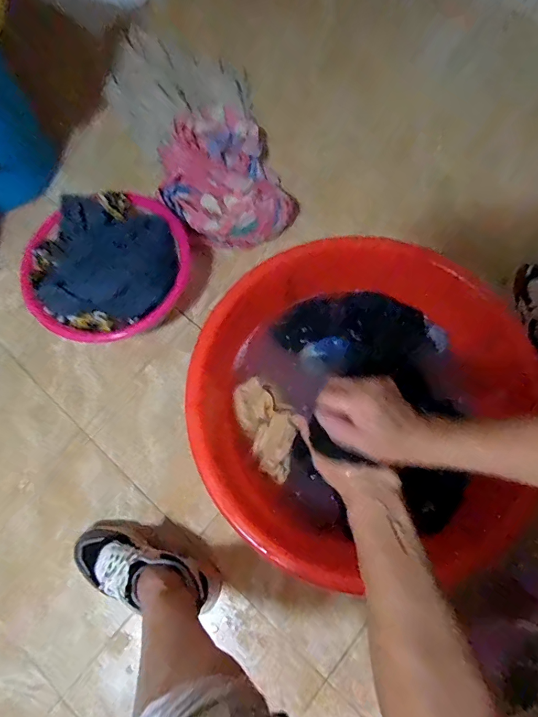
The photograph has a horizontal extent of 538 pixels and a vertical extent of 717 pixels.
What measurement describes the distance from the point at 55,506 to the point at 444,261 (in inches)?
31.40

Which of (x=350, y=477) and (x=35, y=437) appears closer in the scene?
(x=350, y=477)

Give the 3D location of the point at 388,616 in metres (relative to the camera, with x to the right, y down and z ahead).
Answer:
(0.096, 0.206, 0.311)

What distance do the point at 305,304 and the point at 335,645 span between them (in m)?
0.582

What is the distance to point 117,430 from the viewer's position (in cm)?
74.7

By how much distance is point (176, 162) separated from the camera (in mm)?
837

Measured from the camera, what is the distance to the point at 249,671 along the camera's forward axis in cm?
60.6

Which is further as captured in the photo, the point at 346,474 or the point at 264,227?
the point at 264,227

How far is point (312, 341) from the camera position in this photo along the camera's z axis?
725mm

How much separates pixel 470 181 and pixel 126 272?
0.797m

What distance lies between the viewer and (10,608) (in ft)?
2.122

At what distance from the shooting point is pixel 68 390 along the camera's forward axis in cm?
76.8

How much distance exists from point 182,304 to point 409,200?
0.651 meters

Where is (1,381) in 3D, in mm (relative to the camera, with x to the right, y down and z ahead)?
(-531, 46, 773)

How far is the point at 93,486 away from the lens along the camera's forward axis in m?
0.713

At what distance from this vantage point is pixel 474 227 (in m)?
0.981

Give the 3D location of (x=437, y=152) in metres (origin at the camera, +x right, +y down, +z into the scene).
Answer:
(0.386, -0.473, 0.893)

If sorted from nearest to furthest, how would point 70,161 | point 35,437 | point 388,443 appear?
point 388,443
point 35,437
point 70,161

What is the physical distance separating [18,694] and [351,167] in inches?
49.91

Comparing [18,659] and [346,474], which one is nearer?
[346,474]

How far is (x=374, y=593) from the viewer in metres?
0.325

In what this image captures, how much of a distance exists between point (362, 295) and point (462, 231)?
1.566ft

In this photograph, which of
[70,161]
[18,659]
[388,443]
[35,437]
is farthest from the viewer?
[70,161]
